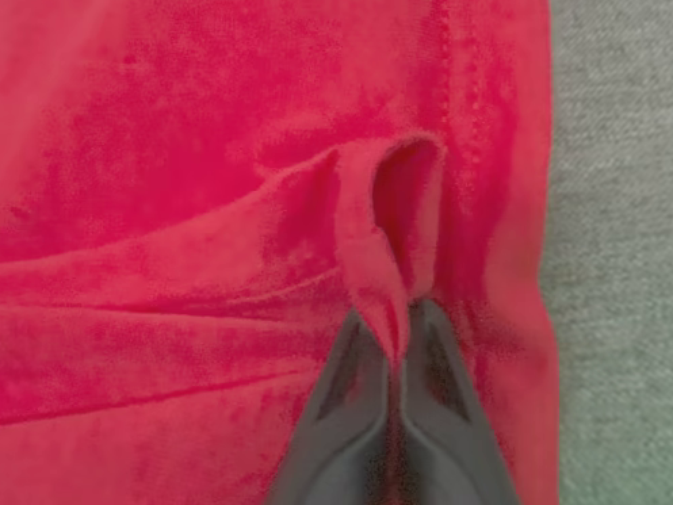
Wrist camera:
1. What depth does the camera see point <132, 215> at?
Around 11.2 cm
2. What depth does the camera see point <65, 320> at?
Around 10.4 cm
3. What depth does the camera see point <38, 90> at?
Around 11.8 cm
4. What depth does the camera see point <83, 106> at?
Around 11.2 cm
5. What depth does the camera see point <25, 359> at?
Around 10.5 cm
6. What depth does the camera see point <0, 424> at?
Around 10.6 cm
